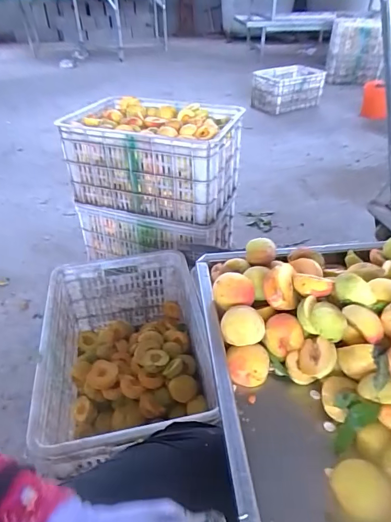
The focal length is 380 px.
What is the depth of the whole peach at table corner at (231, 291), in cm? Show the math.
Edge pixels: (212, 291), (254, 291)
True size ≈ 7.0 cm
Size in pixels = 254 − 212 = 42 px
Depth = focal length × true size ÷ size in pixels = 380 × 7.0 ÷ 42 = 63.3 cm
